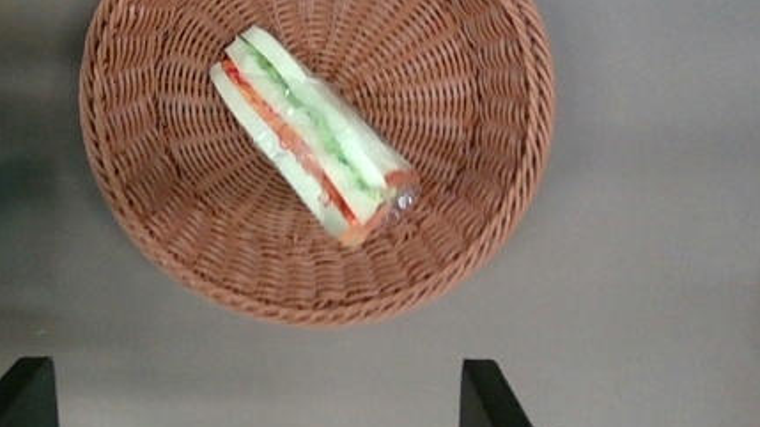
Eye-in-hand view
The sandwich lies ahead of the gripper tips, along the gripper axis, by 23 centimeters.
Pointing the fingers straight at the sandwich calls for a shift of 1 centimeter to the right and 2 centimeters up.
